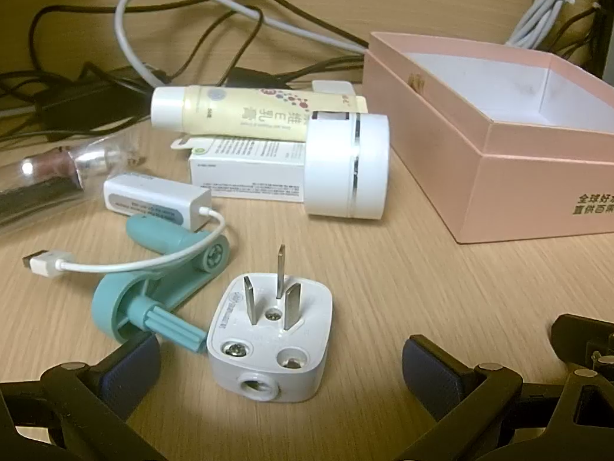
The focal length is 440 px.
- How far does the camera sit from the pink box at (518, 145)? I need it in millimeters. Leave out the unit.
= 178
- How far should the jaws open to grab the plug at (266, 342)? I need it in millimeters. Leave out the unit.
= 39
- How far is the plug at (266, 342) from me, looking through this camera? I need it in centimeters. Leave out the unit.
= 13.9
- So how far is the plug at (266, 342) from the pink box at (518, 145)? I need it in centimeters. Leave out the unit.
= 14.3
